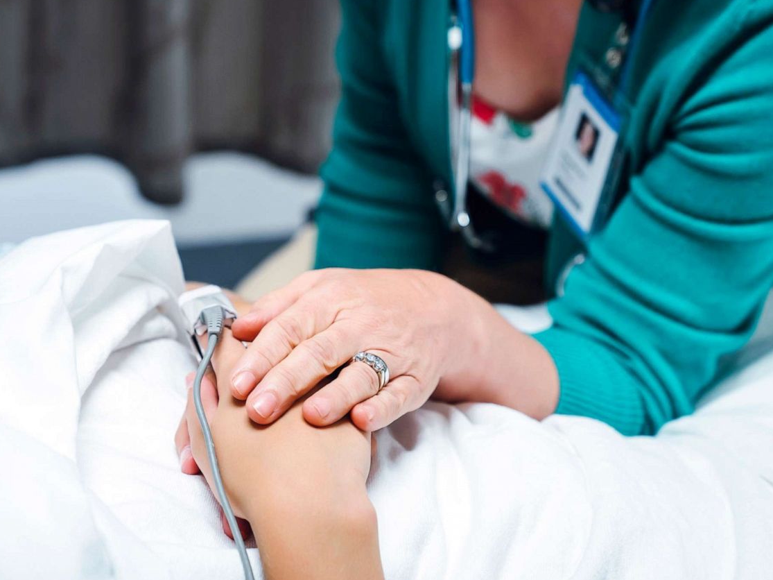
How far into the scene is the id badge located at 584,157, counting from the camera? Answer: About 68.5 cm.
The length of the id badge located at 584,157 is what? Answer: About 10.0 cm.
